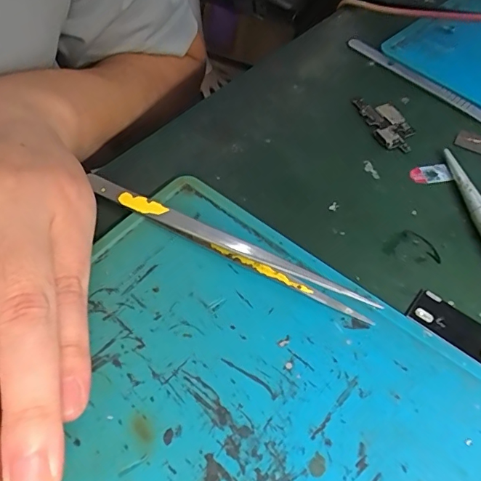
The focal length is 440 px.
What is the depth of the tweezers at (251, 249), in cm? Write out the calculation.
Edges: (89, 182), (371, 320)
Real span across the line of sight ≈ 12.8 cm
Span in pixels = sqrt((371 - 89)^2 + (320 - 182)^2) = 314 px
Depth = focal length * real span / span in pixels = 440 * 12.8 / 314 = 17.9 cm
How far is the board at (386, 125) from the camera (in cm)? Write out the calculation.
Edges: (361, 98), (405, 153)
Real span across the line of sight ≈ 3.6 cm
Span in pixels = sqrt((405 - 361)^2 + (153 - 98)^2) = 70 px
Depth = focal length * real span / span in pixels = 440 * 3.6 / 70 = 22.6 cm
